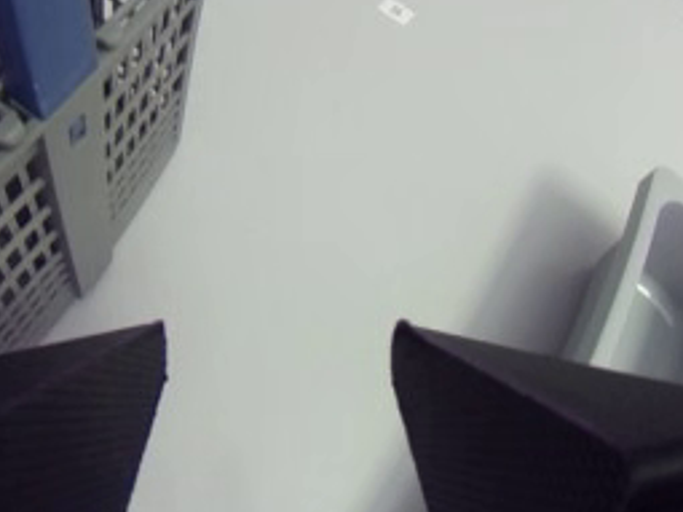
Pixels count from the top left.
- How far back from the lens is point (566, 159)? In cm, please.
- 31.3 centimetres
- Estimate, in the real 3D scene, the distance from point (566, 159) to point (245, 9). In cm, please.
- 18.9 centimetres
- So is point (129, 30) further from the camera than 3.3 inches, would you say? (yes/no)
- yes
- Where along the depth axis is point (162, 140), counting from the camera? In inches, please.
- 8.3 inches
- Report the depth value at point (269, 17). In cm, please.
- 29.3 centimetres
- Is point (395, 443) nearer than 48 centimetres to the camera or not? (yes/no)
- yes
